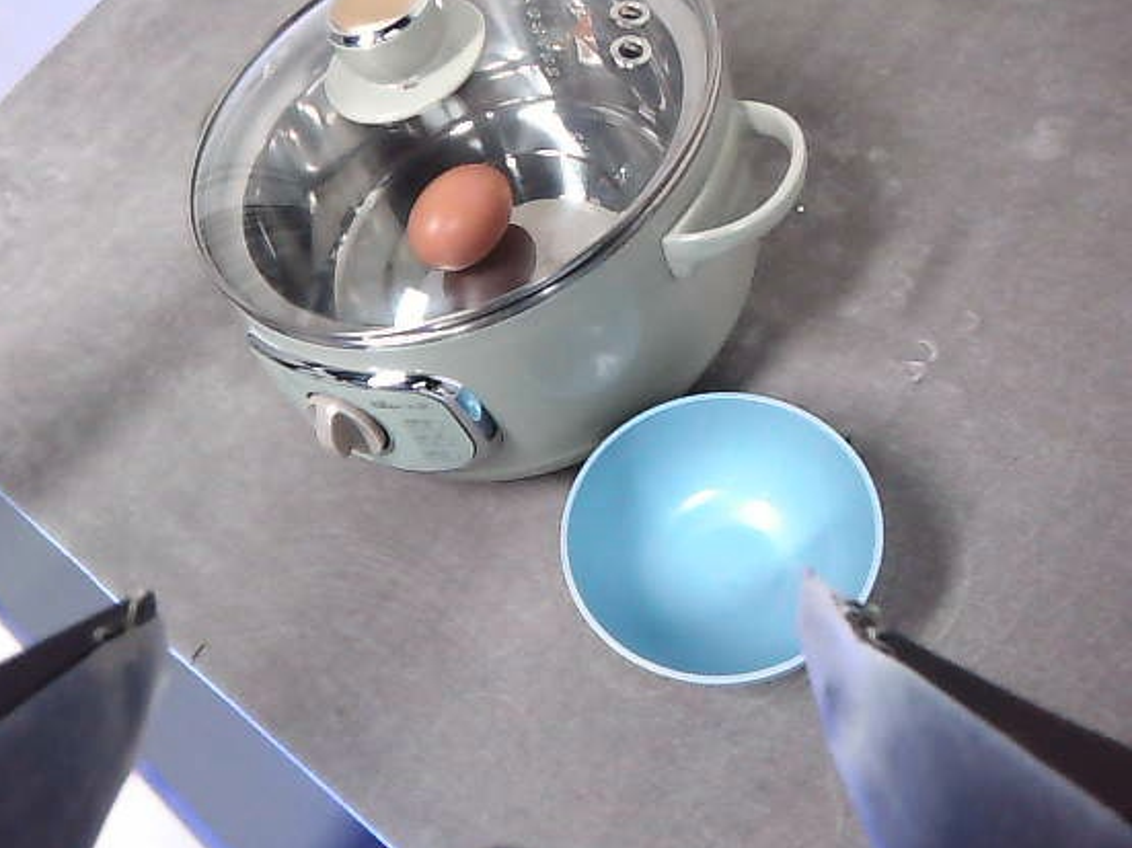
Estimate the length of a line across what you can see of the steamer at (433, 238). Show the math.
True size: about 22.3 cm
Edge pixels: (260, 356), (719, 45)
Size in pixels = sqrt((719 - 260)^2 + (356 - 45)^2) = 554 px
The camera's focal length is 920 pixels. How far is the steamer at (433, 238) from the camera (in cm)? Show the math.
Distance from the camera = focal length * true size / size in pixels = 920 * 22.3 / 554 = 37.0 cm
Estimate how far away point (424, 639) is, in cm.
43.1
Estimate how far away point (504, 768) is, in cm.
39.1
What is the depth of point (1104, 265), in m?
0.409
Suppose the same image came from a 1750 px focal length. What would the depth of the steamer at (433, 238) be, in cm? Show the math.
Distance from the camera = focal length * true size / size in pixels = 1750 * 22.3 / 554 = 70.4 cm
